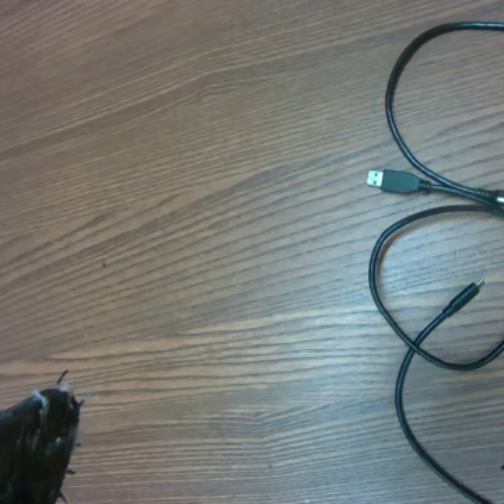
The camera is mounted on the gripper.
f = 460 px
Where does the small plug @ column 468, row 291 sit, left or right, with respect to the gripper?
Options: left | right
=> right
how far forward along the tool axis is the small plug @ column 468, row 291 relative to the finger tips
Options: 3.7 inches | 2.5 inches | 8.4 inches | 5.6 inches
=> 8.4 inches
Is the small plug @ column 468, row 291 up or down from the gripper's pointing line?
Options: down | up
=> down
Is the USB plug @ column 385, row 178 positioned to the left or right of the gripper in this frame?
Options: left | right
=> right
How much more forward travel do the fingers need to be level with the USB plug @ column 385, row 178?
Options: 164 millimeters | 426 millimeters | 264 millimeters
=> 264 millimeters
